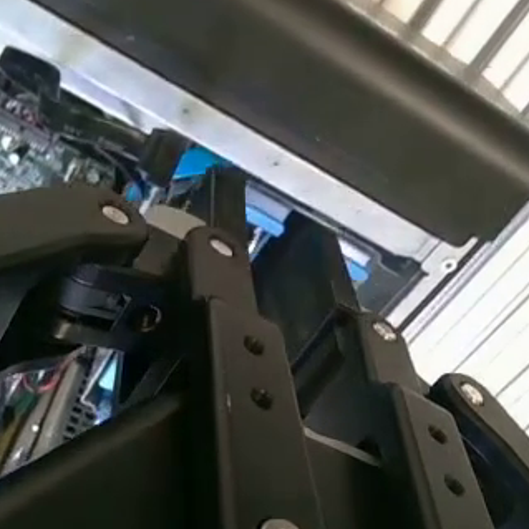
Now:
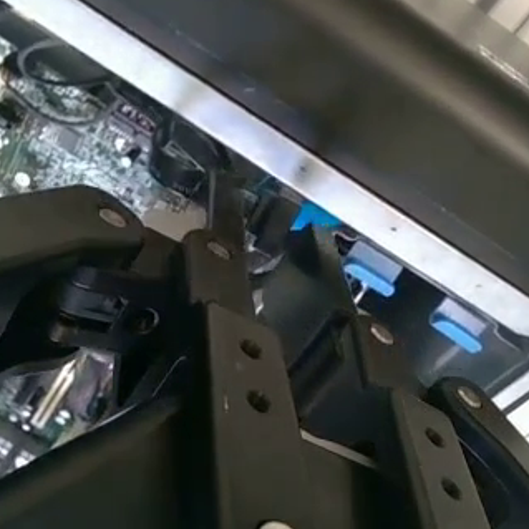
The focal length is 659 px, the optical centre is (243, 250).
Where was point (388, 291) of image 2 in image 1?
[279, 230]
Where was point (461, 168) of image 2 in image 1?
[331, 99]
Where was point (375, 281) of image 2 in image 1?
[267, 222]
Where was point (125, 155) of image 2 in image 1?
[12, 153]
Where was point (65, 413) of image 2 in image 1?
out of view
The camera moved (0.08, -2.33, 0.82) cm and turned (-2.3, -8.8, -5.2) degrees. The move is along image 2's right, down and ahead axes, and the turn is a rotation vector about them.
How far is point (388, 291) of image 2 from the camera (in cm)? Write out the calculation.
Match in image 1: (279, 230)
Lens distortion: small
Without the rotation = (279, 230) rotated by (2.3, 8.8, 5.2) degrees = (385, 211)
Shift in y = 211 - 291 = -80 px
Pixels from centre = 211 - 250 = -39 px
Depth = (focal length · move down - pixels from centre · move ahead) / shift = (659 · (-2.33) - (-39) · 0.82) / (-80) = (-1535.47 - (-31.98)) / (-80) = -1503.49 / (-80) = 18.8 cm
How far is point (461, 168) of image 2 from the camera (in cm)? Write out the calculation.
Match in image 1: (331, 99)
Lens distortion: small
Without the rotation = (331, 99) rotated by (2.3, 8.8, 5.2) degrees = (454, 79)
Shift in y = 79 - 168 = -89 px
Pixels from centre = 79 - 250 = -171 px
Depth = (focal length · move down - pixels from centre · move ahead) / shift = (659 · (-2.33) - (-171) · 0.82) / (-89) = (-1535.47 - (-140.22)) / (-89) = -1395.25 / (-89) = 15.7 cm
